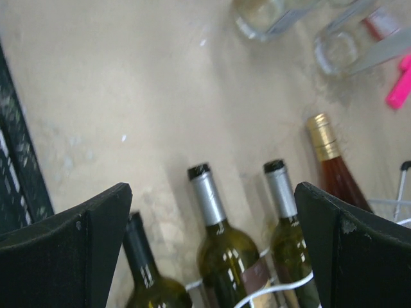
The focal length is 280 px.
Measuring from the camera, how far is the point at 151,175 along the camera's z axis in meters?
0.349

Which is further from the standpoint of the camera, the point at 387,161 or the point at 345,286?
the point at 387,161

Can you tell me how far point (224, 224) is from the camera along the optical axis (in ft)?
1.027

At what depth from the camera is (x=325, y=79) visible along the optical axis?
423 millimetres

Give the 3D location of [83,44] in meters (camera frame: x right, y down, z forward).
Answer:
(-0.145, -0.130, 0.340)

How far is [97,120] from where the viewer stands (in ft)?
1.109

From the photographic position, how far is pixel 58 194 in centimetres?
32.2

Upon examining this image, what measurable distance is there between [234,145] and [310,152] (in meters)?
0.121

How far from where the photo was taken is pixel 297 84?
410 millimetres

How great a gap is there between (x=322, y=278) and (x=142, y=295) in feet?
0.742

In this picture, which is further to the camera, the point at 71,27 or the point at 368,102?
the point at 368,102

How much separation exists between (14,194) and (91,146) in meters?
0.094

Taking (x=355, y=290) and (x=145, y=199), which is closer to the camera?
(x=355, y=290)

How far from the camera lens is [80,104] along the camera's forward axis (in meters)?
0.334

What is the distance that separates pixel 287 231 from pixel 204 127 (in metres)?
0.167

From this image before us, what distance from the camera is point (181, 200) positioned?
35.6cm

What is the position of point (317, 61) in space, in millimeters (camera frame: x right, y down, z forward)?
(172, -141, 422)
